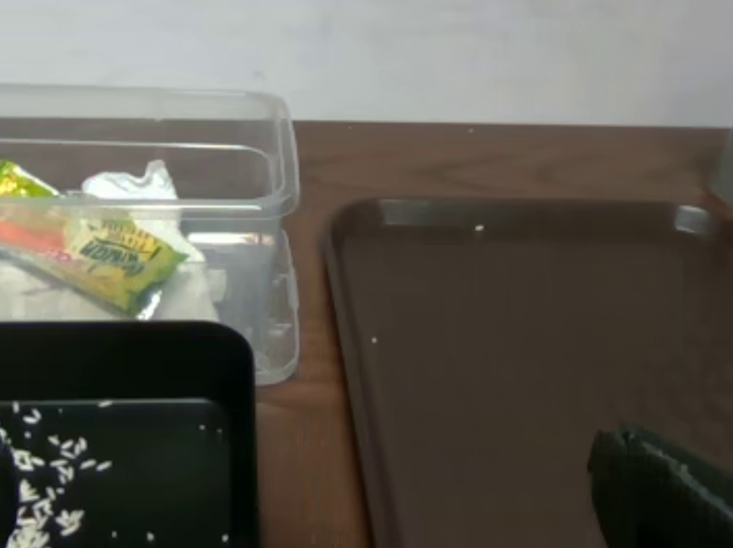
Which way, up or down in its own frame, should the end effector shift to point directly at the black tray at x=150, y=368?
Down
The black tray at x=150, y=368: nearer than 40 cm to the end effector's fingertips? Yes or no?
Yes
